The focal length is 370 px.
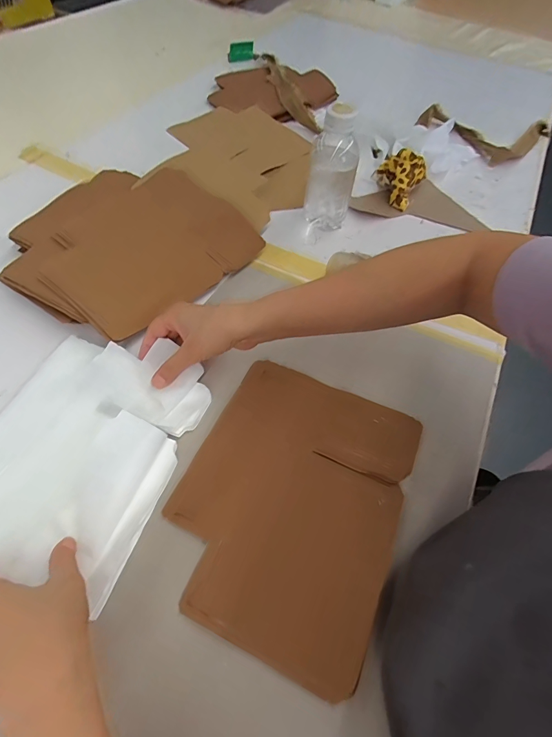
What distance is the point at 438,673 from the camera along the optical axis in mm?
221

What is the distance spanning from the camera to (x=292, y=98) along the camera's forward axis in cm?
76.3

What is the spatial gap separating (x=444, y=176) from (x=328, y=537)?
66.8 centimetres

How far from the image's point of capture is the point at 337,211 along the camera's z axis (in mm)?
551

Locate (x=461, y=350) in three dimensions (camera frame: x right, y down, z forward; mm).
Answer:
(233, -22, 458)

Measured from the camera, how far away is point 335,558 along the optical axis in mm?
324

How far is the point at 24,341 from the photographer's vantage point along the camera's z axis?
42.7cm

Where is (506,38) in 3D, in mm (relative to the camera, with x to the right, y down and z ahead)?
(745, -1064, 1176)

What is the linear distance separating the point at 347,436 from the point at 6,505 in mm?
321

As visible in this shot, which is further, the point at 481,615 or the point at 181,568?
the point at 181,568

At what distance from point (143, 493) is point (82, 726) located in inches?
6.42

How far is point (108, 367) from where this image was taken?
398 millimetres

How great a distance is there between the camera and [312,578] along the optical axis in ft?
1.03

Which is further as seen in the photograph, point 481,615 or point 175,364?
point 175,364

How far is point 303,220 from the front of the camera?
0.59 m

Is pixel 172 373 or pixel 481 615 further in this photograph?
pixel 172 373

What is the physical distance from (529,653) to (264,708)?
0.661ft

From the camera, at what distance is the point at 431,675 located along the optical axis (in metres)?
0.22

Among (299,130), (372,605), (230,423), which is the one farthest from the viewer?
(299,130)

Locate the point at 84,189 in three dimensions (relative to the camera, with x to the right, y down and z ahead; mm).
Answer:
(-281, -262, 539)

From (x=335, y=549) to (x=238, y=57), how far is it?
114.0cm

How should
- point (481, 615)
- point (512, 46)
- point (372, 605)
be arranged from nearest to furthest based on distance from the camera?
point (481, 615) < point (372, 605) < point (512, 46)

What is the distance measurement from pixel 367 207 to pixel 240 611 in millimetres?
584
